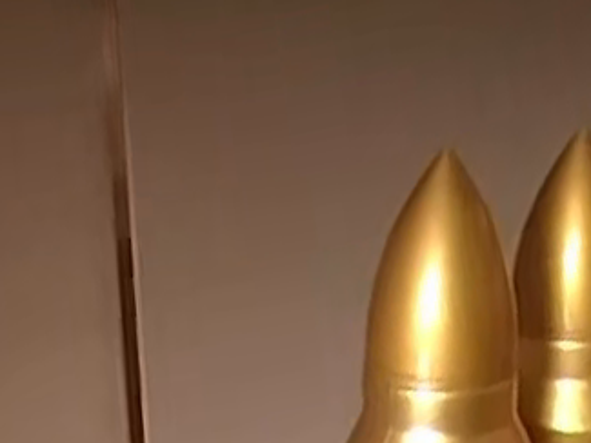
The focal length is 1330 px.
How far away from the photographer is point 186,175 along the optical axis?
0.556 metres

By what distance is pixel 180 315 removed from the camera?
65.7 centimetres

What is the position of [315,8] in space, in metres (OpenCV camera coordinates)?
(0.010, -0.098, 0.624)

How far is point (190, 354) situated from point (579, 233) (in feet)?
0.767

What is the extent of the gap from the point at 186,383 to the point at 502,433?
272mm

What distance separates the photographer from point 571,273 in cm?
54.9

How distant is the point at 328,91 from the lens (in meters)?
0.724

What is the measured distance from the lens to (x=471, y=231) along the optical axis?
19.43 inches

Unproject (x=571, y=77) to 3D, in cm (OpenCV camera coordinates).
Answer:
(19.5, -10.3, 93.2)

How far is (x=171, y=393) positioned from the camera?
2.219 ft

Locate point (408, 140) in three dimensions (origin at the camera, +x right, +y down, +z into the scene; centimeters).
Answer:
(7.2, -5.2, 85.2)

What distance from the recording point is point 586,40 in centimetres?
91.7

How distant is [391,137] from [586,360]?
0.335 metres

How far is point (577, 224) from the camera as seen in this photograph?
1.760ft

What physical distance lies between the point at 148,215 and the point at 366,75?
238 millimetres

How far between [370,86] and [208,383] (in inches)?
7.50

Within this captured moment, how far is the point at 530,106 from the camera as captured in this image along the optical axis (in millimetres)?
921
